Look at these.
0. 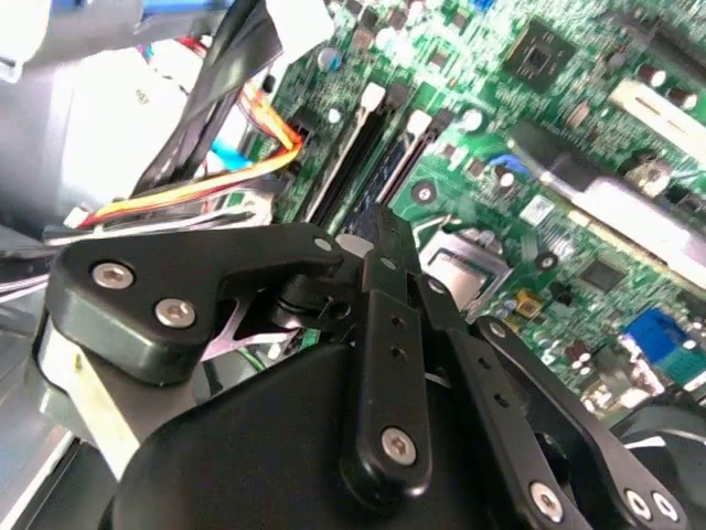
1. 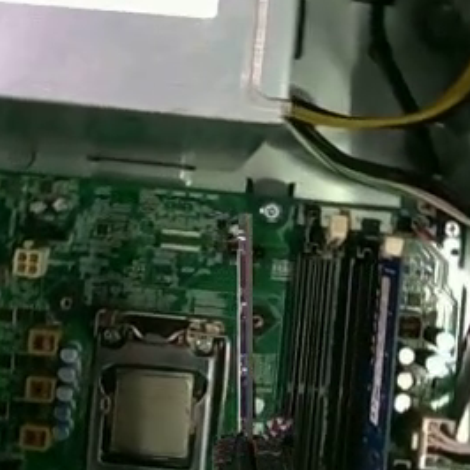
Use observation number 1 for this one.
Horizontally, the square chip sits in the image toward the left.
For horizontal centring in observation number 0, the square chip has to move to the left.
